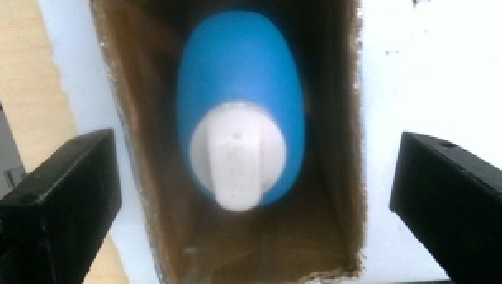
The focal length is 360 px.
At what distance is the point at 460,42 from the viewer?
11.46 inches

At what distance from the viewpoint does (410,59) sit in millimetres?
296

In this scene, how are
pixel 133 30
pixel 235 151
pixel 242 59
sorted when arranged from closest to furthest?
pixel 235 151
pixel 242 59
pixel 133 30

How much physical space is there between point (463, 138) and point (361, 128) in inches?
8.45

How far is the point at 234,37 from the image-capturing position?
0.460 ft

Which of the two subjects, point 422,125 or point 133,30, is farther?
point 422,125

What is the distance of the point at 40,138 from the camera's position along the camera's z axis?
34.1 centimetres

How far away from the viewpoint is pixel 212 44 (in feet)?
0.461

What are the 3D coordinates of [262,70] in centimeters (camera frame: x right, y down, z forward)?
(0.4, -2.7, 13.5)

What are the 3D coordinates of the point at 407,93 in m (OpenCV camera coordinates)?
(0.127, -0.040, 0.304)

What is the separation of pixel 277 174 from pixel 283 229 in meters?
0.098

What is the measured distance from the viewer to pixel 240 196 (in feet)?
0.369

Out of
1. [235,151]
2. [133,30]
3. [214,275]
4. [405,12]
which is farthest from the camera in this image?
[405,12]

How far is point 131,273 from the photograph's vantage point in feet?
1.211

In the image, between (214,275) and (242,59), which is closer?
(242,59)

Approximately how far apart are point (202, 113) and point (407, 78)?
0.227m

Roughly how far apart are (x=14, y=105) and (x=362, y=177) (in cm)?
33.5

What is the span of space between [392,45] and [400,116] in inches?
2.32

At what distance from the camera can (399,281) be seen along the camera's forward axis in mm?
357

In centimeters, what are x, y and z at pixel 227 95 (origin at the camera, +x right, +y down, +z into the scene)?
(-0.9, -1.7, 12.9)

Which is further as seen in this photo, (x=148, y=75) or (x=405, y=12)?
(x=405, y=12)

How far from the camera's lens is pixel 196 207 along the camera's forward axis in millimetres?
222

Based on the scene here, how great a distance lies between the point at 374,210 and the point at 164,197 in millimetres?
228
